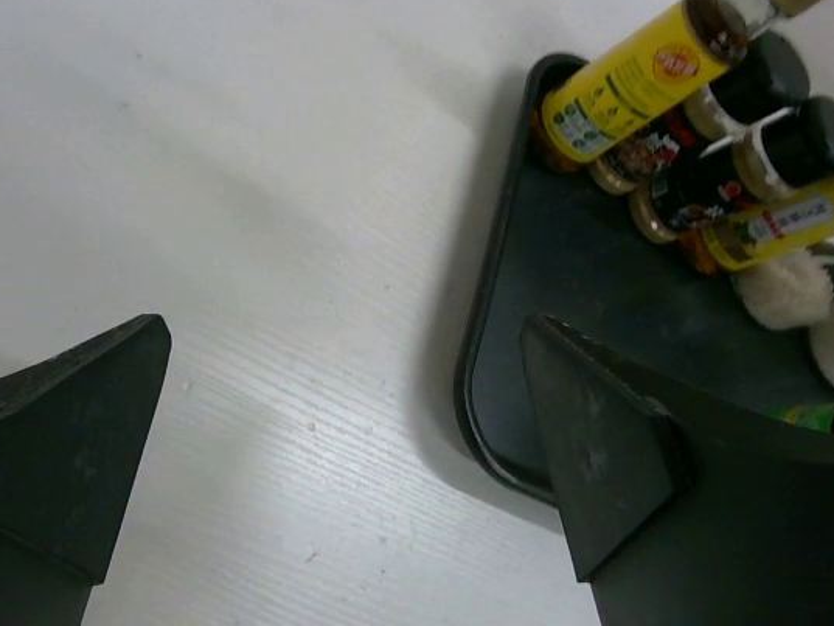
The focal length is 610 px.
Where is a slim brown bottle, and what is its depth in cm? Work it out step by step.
Location: (688, 47)
Opposite edges: (671, 8), (718, 75)
Span in the image = sqrt((718 - 671)**2 + (75 - 8)**2) = 82 px
True span ~ 3.6 cm
Depth = focal length * true span / span in the image = 610 * 3.6 / 82 = 26.8 cm
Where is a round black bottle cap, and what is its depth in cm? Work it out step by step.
Location: (813, 145)
Opposite edges: (797, 111), (829, 174)
Span in the image = sqrt((829 - 797)**2 + (174 - 111)**2) = 71 px
True span ~ 3.3 cm
Depth = focal length * true span / span in the image = 610 * 3.3 / 71 = 28.4 cm
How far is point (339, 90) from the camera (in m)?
0.287
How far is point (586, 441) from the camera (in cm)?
10.8
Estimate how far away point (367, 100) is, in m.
0.293
